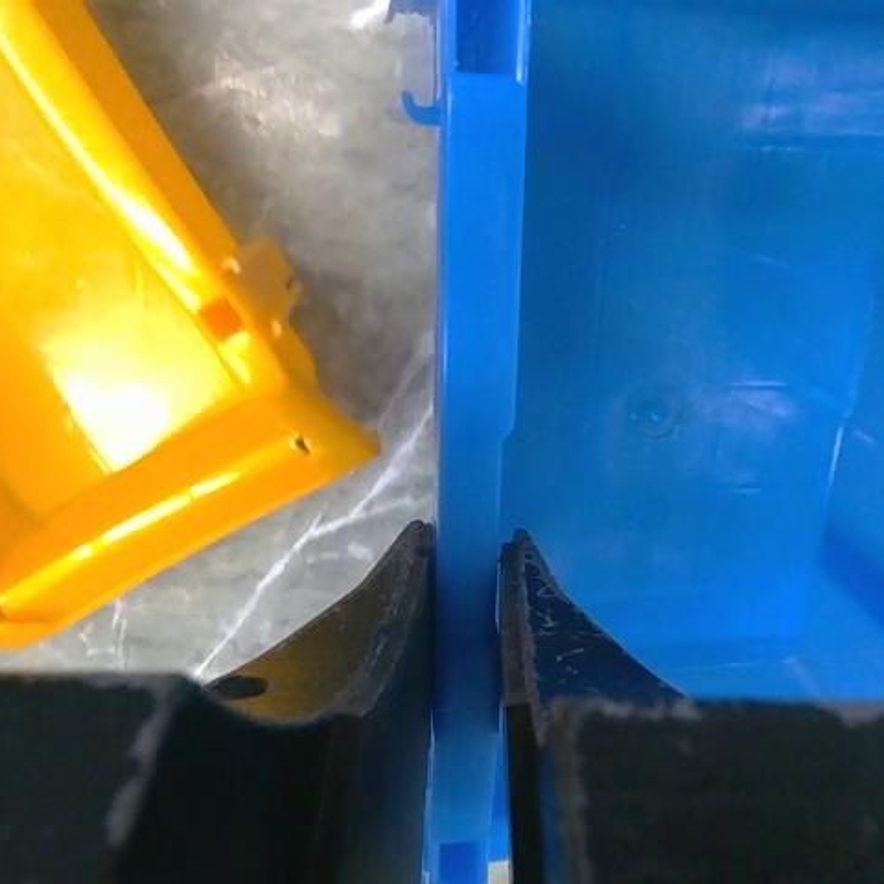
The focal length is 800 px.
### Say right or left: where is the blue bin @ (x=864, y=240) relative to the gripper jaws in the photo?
right

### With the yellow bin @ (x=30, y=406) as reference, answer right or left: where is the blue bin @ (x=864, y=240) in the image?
right

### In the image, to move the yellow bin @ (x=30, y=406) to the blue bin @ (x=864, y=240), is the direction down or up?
up

